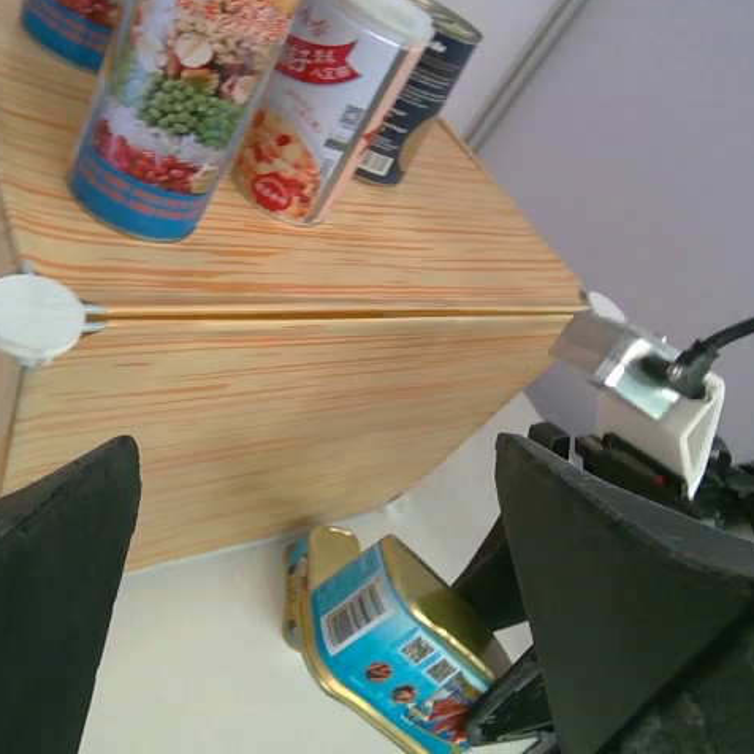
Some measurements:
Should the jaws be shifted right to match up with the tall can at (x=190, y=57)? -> no
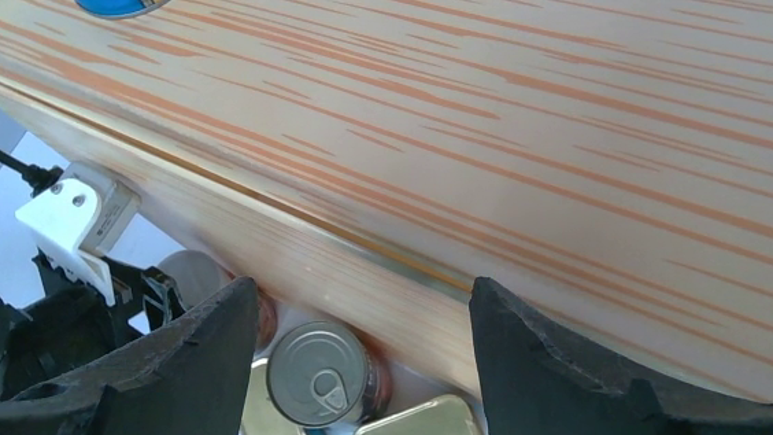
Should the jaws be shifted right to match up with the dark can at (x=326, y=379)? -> no
